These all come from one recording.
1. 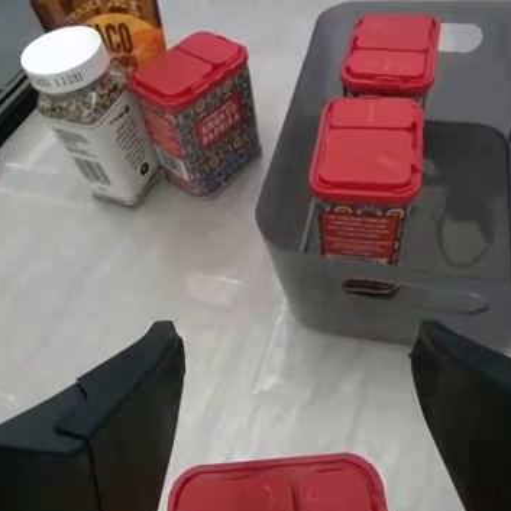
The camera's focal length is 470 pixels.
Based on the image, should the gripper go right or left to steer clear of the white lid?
right
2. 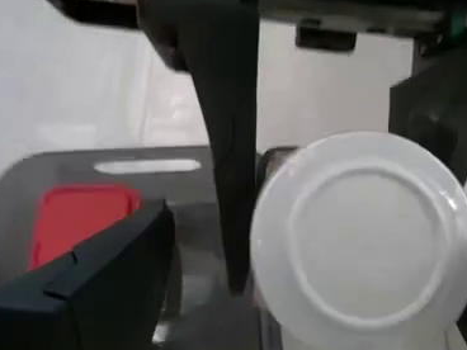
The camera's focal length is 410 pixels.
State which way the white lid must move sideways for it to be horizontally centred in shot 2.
left
